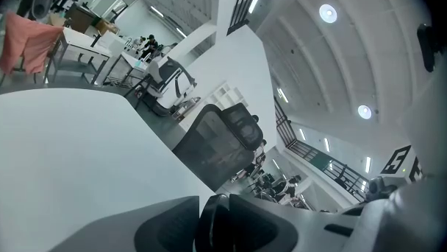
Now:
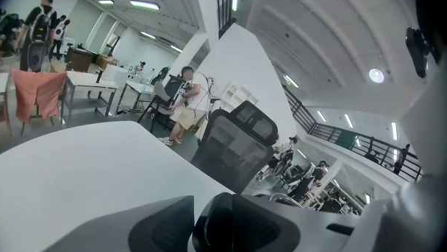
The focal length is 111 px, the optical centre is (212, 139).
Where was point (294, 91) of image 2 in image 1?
[283, 105]
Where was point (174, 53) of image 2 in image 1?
[178, 37]
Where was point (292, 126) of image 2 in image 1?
[274, 137]
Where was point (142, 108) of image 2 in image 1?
[130, 84]
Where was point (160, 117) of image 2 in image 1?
[147, 98]
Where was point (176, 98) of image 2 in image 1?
[169, 82]
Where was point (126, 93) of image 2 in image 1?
[118, 64]
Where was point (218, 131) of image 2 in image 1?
[203, 125]
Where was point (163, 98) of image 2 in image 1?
[155, 79]
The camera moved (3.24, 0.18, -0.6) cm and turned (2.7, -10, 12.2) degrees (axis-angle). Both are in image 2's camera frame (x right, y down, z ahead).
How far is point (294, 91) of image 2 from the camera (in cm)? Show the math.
Same point in image 1: (283, 105)
Lens distortion: too large to triangulate
Depth by eye ≈ 522.7 cm
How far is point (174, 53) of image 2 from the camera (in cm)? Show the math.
Same point in image 1: (178, 37)
Lens distortion: too large to triangulate
Depth by eye ≈ 436.3 cm
